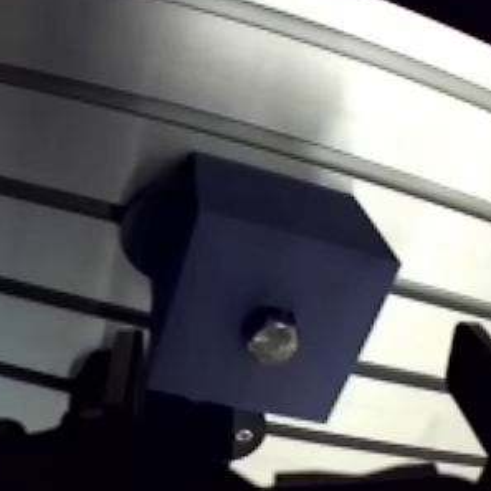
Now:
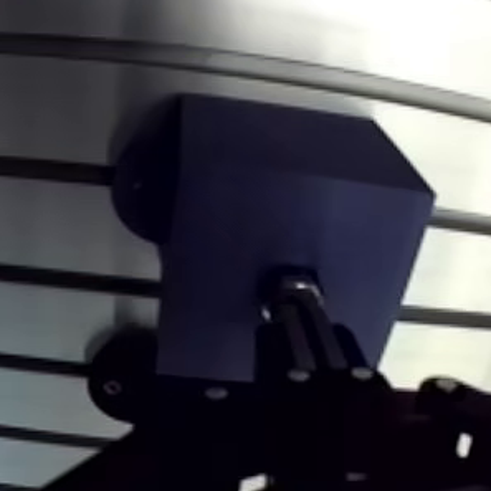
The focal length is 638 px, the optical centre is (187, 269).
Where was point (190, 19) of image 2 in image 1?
[210, 88]
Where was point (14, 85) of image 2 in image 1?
[48, 121]
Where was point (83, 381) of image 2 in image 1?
[66, 395]
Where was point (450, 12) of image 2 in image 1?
[430, 110]
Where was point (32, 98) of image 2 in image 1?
[62, 135]
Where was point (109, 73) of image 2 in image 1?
[133, 125]
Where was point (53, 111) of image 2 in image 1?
[79, 150]
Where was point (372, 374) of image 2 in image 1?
on the gripper
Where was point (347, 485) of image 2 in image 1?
on the gripper
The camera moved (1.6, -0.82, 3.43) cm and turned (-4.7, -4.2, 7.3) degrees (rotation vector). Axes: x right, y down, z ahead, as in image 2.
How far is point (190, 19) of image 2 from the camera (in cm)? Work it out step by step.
In image 1: (210, 88)
Lens distortion: too large to triangulate
Estimated depth: about 21.3 cm
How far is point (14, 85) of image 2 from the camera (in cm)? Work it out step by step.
In image 1: (48, 121)
Lens distortion: too large to triangulate
Estimated depth: about 22.5 cm
